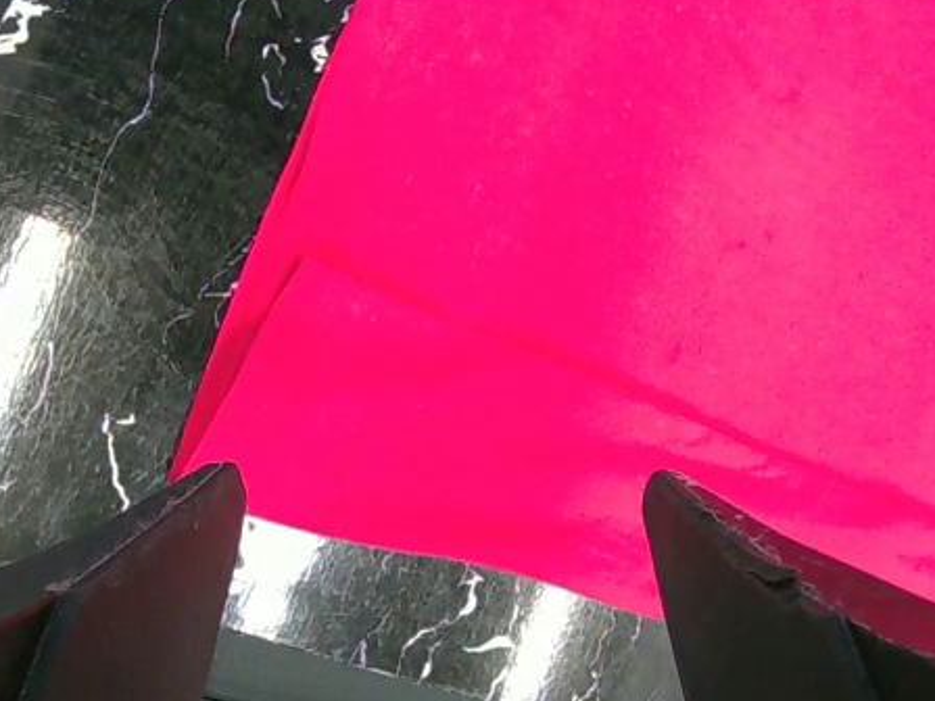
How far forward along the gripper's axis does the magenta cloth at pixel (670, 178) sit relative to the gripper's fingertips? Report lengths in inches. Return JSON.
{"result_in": 8.4}

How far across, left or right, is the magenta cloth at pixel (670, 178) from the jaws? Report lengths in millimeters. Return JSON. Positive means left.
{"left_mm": -95}

